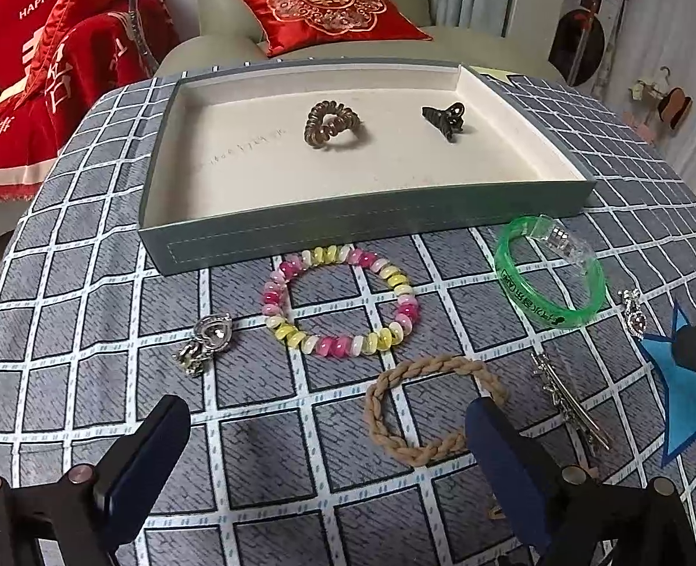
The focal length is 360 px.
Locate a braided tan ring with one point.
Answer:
(431, 410)

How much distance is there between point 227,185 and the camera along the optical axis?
215 mm

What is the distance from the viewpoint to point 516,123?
27.3 centimetres

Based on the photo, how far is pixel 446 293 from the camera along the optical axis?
17.9 centimetres

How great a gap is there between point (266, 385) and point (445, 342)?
8.3 centimetres

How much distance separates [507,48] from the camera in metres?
0.754

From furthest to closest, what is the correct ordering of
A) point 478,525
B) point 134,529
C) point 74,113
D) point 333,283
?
1. point 74,113
2. point 333,283
3. point 478,525
4. point 134,529

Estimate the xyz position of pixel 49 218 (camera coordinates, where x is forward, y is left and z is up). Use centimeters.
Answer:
(19.4, 21.8, 5.1)

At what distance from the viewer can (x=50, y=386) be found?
0.131 m

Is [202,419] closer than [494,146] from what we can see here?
Yes

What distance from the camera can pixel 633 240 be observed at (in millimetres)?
226

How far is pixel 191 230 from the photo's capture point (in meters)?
0.155

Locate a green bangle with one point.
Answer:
[548,273]

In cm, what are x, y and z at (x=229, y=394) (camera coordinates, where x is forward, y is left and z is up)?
(14.0, 5.0, -4.7)

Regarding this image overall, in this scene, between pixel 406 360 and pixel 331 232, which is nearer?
pixel 406 360

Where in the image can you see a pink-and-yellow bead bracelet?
(341, 308)

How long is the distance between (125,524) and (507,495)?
0.308ft

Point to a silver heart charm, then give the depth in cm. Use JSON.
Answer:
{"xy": [205, 343], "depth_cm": 15.0}

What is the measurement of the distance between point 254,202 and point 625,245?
27.7cm

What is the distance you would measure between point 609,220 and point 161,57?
131.7 centimetres

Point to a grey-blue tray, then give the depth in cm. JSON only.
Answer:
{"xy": [370, 224], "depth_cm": 18.5}

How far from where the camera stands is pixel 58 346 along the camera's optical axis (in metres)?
0.144

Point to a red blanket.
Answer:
(3, 36)
